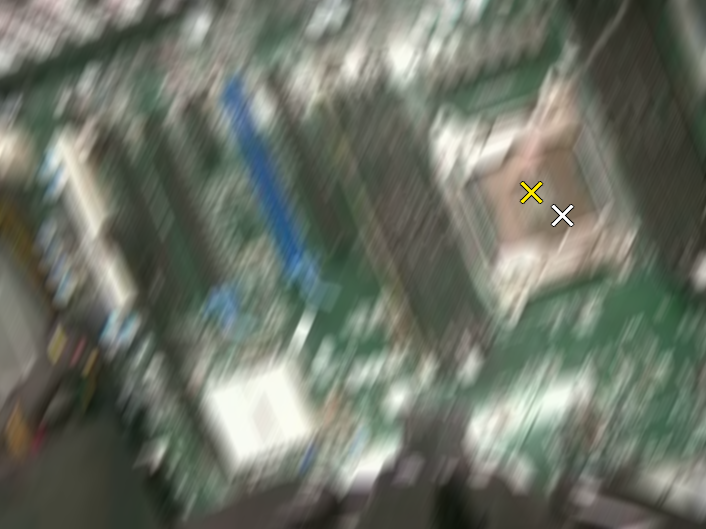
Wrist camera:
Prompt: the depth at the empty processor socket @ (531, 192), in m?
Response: 0.279 metres.

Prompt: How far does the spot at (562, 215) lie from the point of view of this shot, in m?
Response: 0.277 metres.

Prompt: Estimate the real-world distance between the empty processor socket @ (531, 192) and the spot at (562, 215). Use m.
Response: 0.018 metres.

